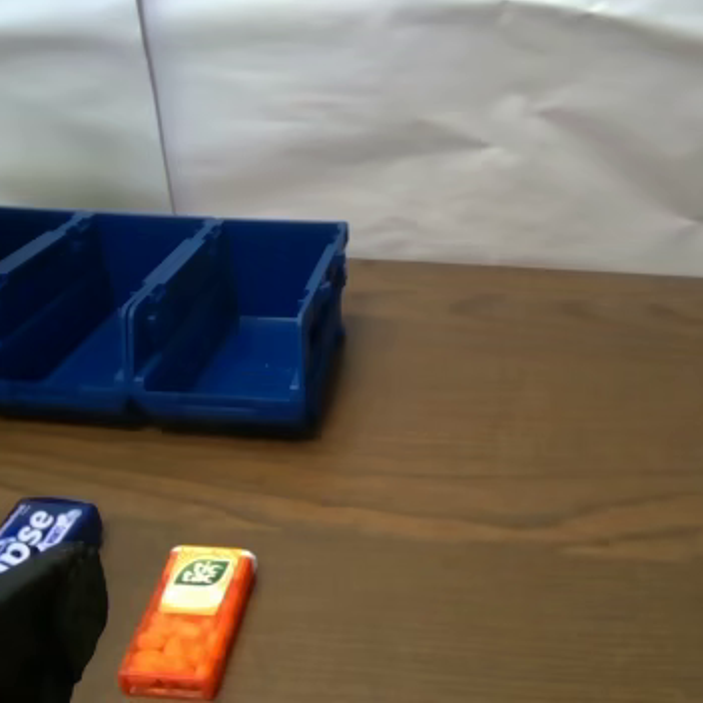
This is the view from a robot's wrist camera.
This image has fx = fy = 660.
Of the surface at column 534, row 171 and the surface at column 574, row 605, the surface at column 534, row 171 is higher.
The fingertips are 171 mm off the table.
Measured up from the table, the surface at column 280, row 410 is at 32 mm.
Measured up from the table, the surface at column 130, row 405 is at 26 mm.
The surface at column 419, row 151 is 104 mm above the table.
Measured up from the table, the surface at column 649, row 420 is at 0 mm.
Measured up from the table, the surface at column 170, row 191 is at 59 mm.
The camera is 248 mm above the table.
